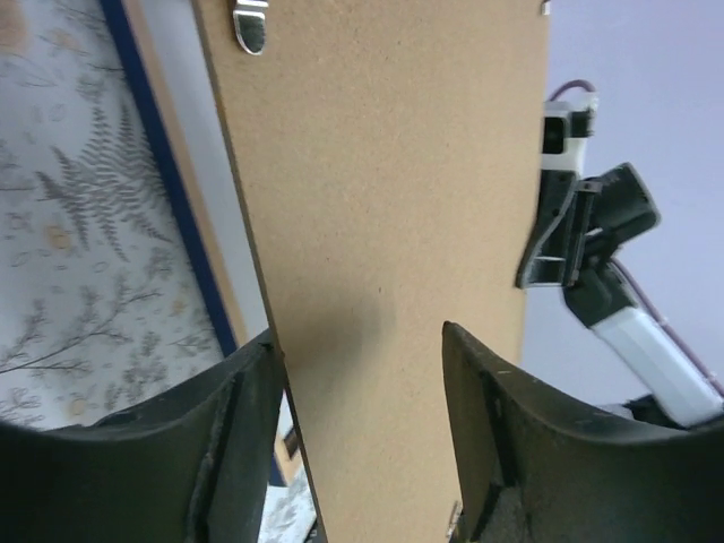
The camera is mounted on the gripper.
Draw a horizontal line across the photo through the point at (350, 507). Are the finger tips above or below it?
Above.
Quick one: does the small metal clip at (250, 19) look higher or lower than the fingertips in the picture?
Higher.
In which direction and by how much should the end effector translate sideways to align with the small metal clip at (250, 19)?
Left 2.1cm.
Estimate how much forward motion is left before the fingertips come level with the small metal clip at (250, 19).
Approximately 1.3cm.
